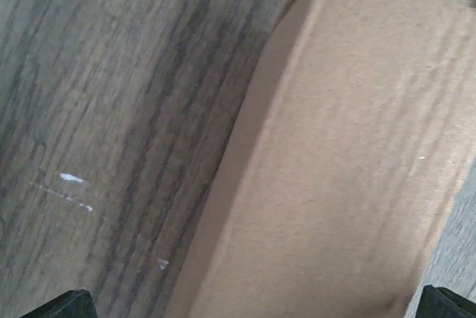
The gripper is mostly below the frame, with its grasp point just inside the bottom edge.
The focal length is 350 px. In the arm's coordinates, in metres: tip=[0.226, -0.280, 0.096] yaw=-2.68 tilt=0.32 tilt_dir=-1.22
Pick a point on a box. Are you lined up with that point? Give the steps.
Box: at (381, 75)
Spot straight below the gripper: (257, 310)
Gap right in the image ≈ 0.030 m
Gap up in the image ≈ 0.061 m
Image right, in the arm's axes = (cos(yaw), sin(yaw)) = (cos(-2.68), sin(-2.68)) = (-0.895, -0.445)
Image up, in the arm's axes = (-sin(yaw), cos(yaw)) = (0.445, -0.895)
Move = gap right × image right + gap up × image up = 0.030 × (-0.895, -0.445) + 0.061 × (0.445, -0.895) = (0.000, -0.068) m
New position = tip + move = (0.226, -0.280) + (0.000, -0.068) = (0.226, -0.348) m
Distance to move = √(0.000² + (-0.068)²) = 0.068 m
Lined up (within 0.02 m)? 0.068 ≥ 0.02, so no
